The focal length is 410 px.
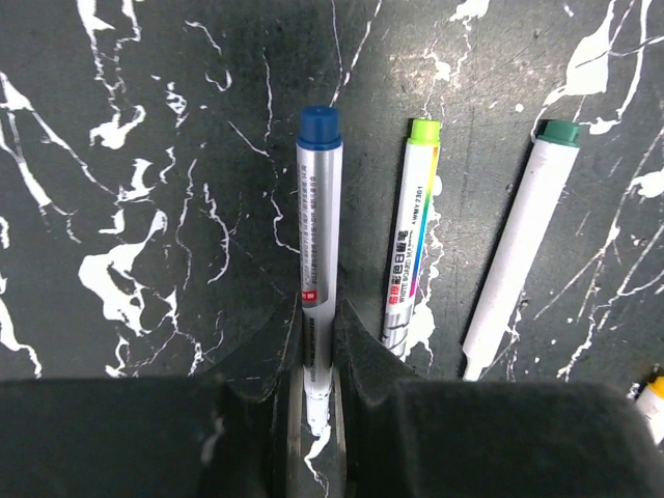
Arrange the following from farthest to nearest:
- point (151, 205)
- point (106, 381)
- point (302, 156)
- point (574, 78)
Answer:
point (151, 205) > point (574, 78) > point (302, 156) > point (106, 381)

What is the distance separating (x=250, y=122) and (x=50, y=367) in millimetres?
147

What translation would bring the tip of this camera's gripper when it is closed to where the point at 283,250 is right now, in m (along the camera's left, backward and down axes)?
(0.014, -0.007, -0.019)

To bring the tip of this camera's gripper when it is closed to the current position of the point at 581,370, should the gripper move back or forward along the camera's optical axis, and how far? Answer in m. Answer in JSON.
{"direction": "forward", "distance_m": 0.022}

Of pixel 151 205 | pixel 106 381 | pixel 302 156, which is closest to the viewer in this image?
pixel 106 381

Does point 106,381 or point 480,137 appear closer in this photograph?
point 106,381

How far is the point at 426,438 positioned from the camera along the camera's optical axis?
0.101 feet

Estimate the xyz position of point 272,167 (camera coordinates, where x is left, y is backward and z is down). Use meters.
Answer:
(0.018, -0.144, -0.030)

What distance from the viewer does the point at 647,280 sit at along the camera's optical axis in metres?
0.154

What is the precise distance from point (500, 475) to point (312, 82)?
12.6 cm

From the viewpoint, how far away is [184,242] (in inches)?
6.16

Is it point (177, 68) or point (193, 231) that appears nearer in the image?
point (177, 68)

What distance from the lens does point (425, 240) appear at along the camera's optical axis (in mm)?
151

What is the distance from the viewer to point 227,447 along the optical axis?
3.5 centimetres

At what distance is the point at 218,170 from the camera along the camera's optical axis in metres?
0.145

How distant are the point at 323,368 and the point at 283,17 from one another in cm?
11.4

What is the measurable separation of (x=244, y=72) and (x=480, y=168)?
0.282 ft

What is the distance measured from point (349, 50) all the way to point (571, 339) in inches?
5.58

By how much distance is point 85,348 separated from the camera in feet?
0.587

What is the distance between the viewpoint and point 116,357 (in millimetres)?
180

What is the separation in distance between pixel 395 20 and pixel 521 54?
4.1 centimetres

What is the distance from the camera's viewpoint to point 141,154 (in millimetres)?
144

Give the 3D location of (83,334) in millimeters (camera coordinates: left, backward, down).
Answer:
(105, -176, 36)

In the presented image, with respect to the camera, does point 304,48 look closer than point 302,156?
No

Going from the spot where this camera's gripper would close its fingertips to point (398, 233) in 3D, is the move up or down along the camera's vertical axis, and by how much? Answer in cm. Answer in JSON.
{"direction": "up", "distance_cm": 2.5}

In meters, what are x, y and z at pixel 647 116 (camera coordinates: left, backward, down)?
(-0.105, -0.131, -0.044)

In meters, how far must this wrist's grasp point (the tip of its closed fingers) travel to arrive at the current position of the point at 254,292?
0.030
